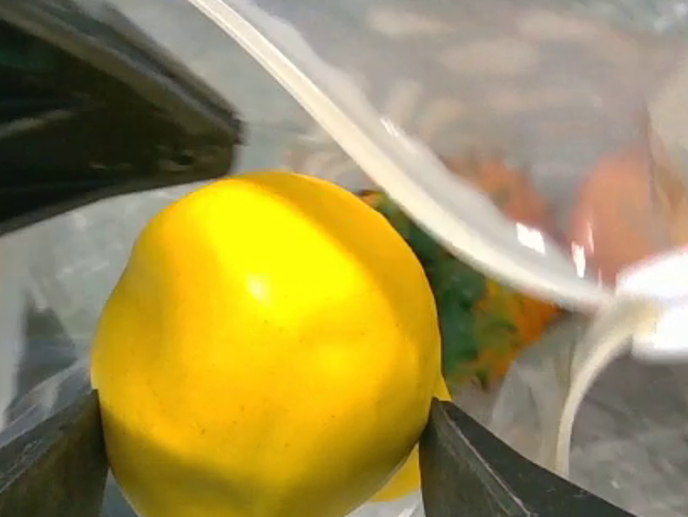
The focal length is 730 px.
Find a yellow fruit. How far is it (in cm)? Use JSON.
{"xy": [266, 356], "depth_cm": 11.5}
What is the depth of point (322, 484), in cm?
12.2
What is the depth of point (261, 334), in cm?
11.5
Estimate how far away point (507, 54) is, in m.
0.39
